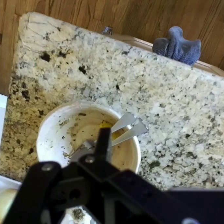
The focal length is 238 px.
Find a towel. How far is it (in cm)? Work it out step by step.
Pixel: (177, 49)
Endpoints: (160, 37), (201, 51)
Size in pixels = sqrt((201 - 160)^2 + (51 - 37)^2) = 43 px
Actual size: about 10.5 cm
Distance from the camera = focal length * actual size / size in pixels = 238 * 10.5 / 43 = 58.1 cm
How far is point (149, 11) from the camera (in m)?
1.276
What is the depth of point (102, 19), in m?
1.331
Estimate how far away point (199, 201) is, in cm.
9.0
